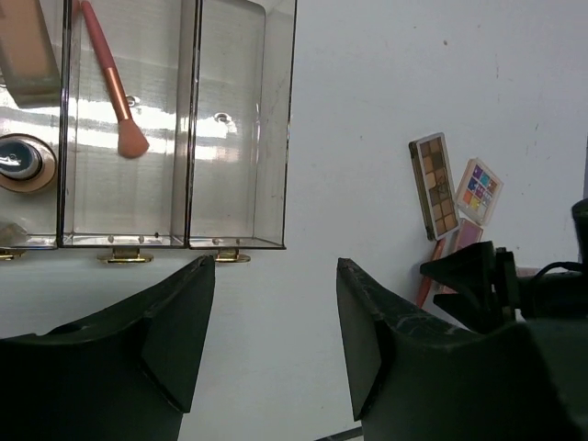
The multicolour palette at (480, 187): still ahead of the fingertips after they advance 5 inches in the direction they face?
Yes.

Estimate how far the multicolour palette at (480, 187) sits to the left or right of the gripper tips. Give it in inches.
10.7 to the right

